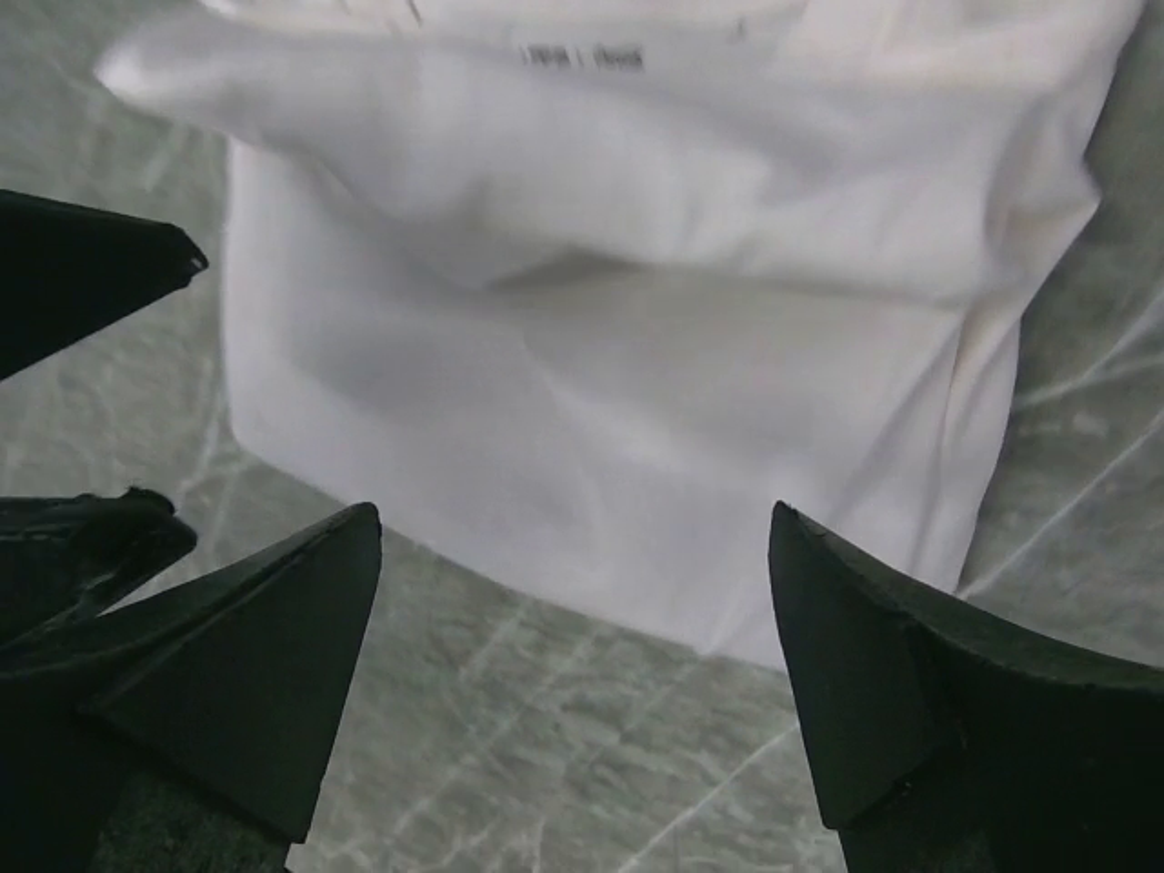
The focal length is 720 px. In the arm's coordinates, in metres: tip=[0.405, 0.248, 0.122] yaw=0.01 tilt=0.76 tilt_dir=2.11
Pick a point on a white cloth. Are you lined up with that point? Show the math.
White cloth: pixel (601, 280)
Spot straight below the gripper: (710, 428)
Offset right in the image ≈ -0.043 m
Offset up in the image ≈ 0.046 m
Image right, in the arm's axes = (cos(yaw), sin(yaw)) = (cos(0.01), sin(0.01)) = (1.000, 0.010)
Image up, in the arm's axes = (-sin(yaw), cos(yaw)) = (-0.010, 1.000)
Move = offset right · image right + offset up · image up = -0.043 · (1.000, 0.010) + 0.046 · (-0.010, 1.000) = (-0.043, 0.046) m
Goal = tip + move = (0.405, 0.248) + (-0.043, 0.046) = (0.362, 0.294) m
Length of the move = √((-0.043)² + 0.046²) = 0.063 m
Lined up (within 0.02 m)? 0.063 ≥ 0.02, so no
